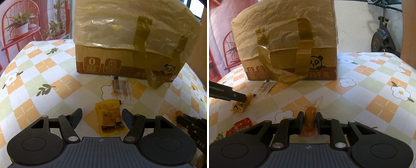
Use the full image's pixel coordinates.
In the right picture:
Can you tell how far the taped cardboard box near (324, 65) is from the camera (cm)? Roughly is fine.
24 cm
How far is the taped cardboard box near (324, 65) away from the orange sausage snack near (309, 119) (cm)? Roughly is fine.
15 cm
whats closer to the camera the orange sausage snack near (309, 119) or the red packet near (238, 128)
the orange sausage snack
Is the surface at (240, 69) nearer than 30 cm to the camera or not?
no
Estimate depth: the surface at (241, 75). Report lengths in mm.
388 mm
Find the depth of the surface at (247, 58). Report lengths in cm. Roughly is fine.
26 cm
